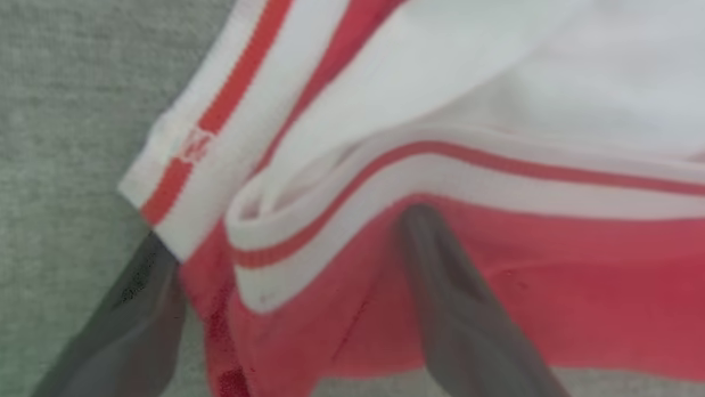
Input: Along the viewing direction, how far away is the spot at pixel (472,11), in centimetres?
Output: approximately 9.2 cm
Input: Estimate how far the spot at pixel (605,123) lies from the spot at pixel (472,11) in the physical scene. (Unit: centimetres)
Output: approximately 3.5 cm
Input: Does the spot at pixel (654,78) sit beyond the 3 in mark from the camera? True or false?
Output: true
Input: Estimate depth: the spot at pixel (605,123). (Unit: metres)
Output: approximately 0.105 m
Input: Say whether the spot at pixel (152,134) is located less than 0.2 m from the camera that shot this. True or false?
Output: true
